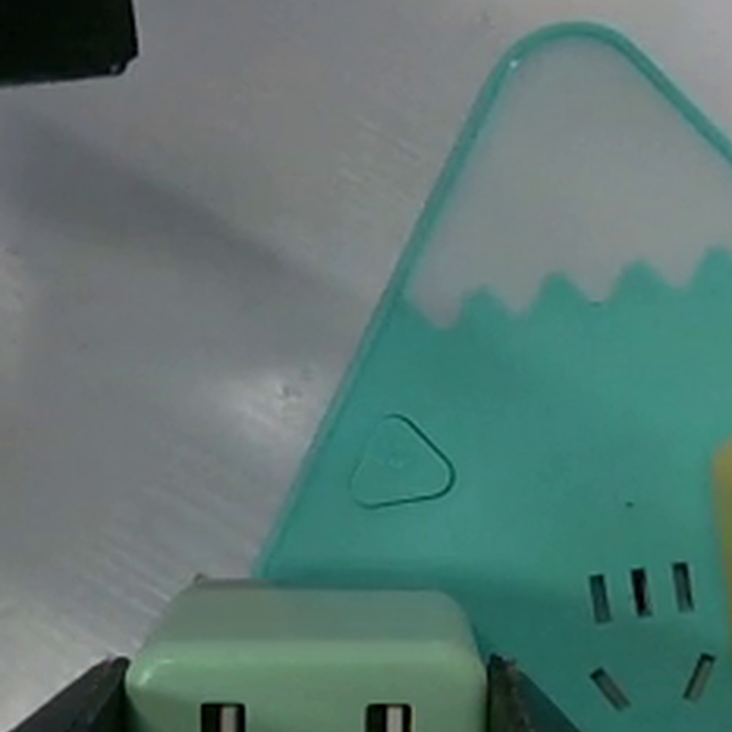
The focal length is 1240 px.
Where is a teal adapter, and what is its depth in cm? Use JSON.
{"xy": [309, 724], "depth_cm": 13.3}
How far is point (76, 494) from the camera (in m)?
0.242
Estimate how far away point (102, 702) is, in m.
0.132
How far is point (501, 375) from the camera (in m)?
0.189
